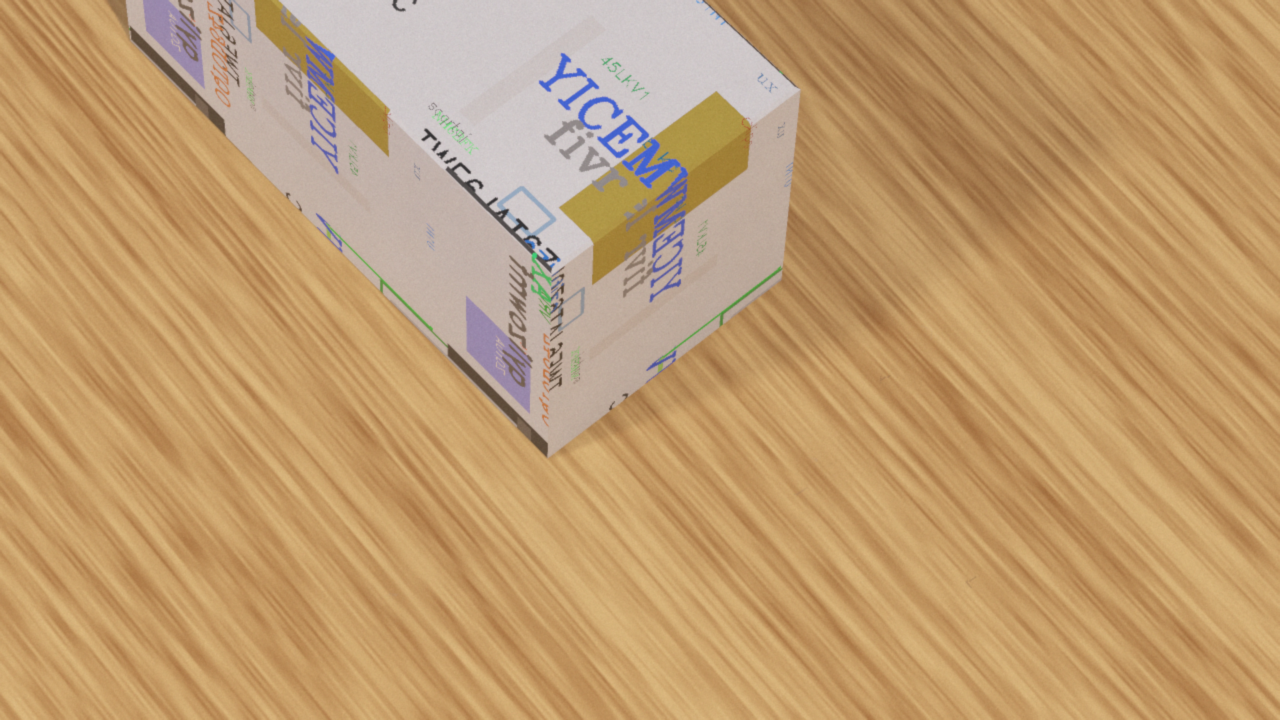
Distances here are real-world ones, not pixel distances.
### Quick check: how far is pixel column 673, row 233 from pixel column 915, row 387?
approx. 71 mm

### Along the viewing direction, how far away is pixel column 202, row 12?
approx. 934 mm

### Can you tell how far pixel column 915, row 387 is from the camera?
approx. 942 mm

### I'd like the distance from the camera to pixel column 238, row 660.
approx. 908 mm

